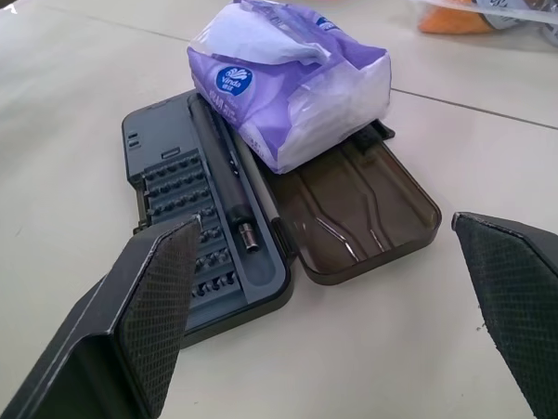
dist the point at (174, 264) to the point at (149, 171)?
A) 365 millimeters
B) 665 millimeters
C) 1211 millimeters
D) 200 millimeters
D
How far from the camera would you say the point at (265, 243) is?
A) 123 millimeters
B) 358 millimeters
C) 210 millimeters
C
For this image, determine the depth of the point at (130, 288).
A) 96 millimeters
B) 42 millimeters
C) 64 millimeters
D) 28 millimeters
C
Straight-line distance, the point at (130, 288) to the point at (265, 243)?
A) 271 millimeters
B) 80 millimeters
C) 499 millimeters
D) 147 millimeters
D
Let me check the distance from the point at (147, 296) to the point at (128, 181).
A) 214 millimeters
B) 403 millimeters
A
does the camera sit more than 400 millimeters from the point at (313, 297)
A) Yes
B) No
B
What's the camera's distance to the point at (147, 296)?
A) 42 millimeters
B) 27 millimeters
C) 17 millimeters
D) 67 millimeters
D
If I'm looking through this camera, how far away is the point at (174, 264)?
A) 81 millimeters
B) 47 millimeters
A
